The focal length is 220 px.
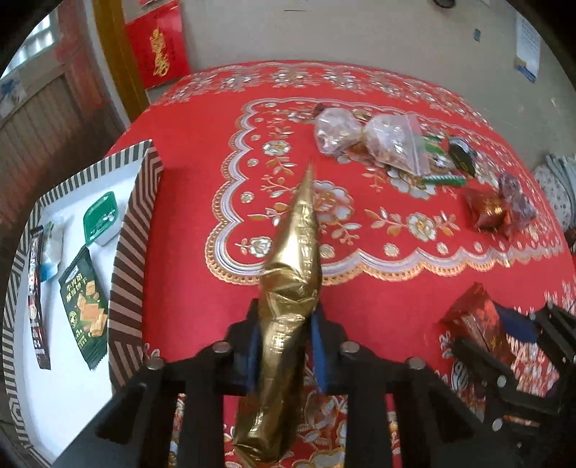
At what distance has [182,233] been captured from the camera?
157mm

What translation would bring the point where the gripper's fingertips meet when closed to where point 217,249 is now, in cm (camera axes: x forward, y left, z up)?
(1.9, 4.6, 3.4)

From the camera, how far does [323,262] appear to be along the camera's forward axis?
143mm

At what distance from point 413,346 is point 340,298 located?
0.060 meters

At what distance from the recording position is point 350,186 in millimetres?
178

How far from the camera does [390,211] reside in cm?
16.5

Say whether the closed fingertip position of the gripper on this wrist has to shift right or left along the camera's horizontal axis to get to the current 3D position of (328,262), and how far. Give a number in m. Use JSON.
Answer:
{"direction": "right", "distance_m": 0.029}

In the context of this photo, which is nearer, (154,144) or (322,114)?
(322,114)

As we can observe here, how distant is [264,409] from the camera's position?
7.8cm

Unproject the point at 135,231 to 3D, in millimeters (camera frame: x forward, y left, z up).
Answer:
(133, 108, 12)

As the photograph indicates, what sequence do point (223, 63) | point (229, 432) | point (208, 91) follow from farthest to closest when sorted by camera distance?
1. point (223, 63)
2. point (208, 91)
3. point (229, 432)

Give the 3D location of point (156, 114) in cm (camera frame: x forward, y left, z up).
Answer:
(28.4, 22.2, 23.2)

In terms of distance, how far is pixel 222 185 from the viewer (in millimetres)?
181

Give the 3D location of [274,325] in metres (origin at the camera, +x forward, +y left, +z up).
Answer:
(0.093, 0.004, -0.034)

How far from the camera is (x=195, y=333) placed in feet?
0.398

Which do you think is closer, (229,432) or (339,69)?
(229,432)

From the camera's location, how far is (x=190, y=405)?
0.160 ft

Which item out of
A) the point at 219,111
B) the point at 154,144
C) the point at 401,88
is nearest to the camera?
the point at 154,144

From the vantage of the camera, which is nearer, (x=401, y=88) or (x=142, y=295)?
(x=142, y=295)

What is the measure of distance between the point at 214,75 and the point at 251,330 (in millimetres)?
538

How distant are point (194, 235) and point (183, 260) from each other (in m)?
0.021

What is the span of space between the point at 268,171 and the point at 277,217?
54 mm

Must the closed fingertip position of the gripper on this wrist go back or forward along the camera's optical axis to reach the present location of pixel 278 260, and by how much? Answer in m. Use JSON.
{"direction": "back", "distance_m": 0.020}

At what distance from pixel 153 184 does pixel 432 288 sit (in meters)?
0.245

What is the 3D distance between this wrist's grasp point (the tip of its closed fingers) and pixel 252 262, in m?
0.035

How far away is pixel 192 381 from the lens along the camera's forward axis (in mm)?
59

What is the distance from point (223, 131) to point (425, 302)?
264 mm
